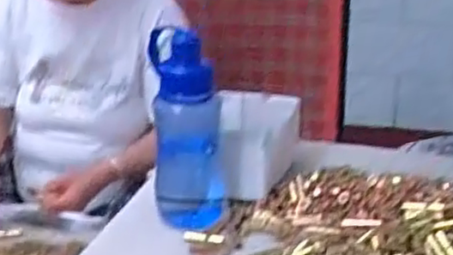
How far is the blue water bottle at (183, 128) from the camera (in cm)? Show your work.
Edge pixels: (182, 27), (191, 231)
True size ≈ 22.6 cm
Size in pixels = √((191 - 182)² + (231 - 27)²) = 204 px
Focal length ≈ 670 px
Distance = focal length × true size / size in pixels = 670 × 22.6 / 204 = 74.2 cm
